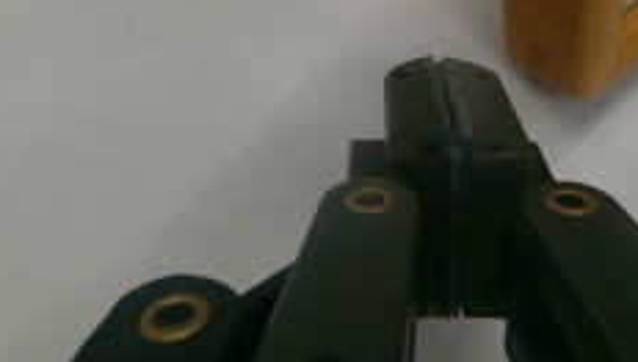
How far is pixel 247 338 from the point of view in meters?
0.065

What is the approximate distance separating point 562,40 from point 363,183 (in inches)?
2.23

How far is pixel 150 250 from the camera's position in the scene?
11.5 centimetres

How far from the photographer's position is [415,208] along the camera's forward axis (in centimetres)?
7.4

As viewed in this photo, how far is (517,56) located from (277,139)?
53 mm

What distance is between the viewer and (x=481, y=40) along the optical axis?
0.132m

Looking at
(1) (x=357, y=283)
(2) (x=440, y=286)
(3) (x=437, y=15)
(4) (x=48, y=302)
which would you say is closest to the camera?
(1) (x=357, y=283)

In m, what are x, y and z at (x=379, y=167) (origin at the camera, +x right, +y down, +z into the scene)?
(0.009, -0.002, 0.089)

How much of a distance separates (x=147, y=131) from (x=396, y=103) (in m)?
0.055

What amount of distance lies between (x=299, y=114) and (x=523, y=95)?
4.9 cm

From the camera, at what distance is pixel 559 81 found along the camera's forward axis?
117mm

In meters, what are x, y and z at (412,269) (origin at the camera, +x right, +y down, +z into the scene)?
(0.010, 0.009, 0.065)

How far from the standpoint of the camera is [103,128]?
4.87 inches

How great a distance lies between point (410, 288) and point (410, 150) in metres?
0.025

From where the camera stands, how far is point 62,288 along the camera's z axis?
0.113m

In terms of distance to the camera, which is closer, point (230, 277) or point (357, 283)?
point (357, 283)

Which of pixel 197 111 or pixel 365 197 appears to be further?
pixel 197 111

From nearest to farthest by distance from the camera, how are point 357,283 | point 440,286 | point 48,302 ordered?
point 357,283 < point 440,286 < point 48,302

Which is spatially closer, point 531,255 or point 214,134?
point 531,255

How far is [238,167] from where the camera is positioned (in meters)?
0.121

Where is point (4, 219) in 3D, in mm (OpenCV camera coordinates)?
(-56, 7, 117)

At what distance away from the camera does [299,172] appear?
0.396ft

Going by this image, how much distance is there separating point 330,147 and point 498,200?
5.0 cm
